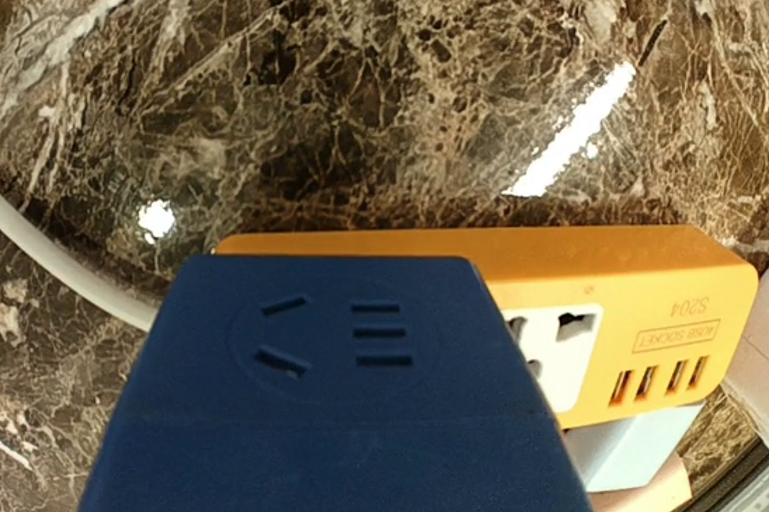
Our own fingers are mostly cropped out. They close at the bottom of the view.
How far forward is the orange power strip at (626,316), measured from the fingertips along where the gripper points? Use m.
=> 0.02 meters or so.
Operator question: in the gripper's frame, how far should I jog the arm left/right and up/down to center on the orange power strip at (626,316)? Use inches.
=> Go 3 inches to the right and 1 inch up.
